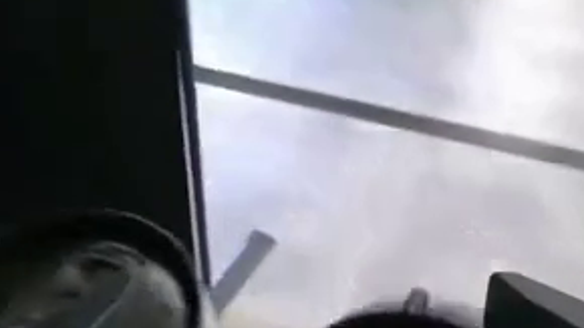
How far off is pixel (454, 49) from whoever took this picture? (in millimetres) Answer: Around 2210 millimetres
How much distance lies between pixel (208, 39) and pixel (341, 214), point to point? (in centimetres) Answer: Around 88.7 centimetres
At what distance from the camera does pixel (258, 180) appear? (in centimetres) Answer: Around 172.6 centimetres
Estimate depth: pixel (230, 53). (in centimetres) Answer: Around 214.8 centimetres
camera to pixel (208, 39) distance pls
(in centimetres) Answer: Around 221.4 centimetres
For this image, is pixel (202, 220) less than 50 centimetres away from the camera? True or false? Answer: False
